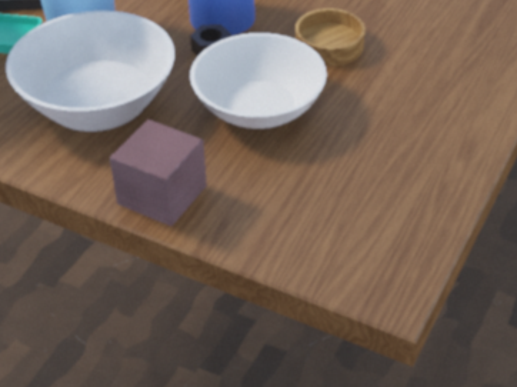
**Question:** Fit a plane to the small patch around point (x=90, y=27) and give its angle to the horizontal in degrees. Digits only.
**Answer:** 63

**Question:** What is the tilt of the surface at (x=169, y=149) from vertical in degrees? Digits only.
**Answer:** 90

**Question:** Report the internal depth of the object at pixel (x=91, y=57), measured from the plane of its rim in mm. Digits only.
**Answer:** 37

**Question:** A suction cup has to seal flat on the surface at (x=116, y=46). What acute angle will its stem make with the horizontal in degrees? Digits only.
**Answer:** 33

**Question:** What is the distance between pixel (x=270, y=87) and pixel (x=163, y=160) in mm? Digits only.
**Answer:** 166

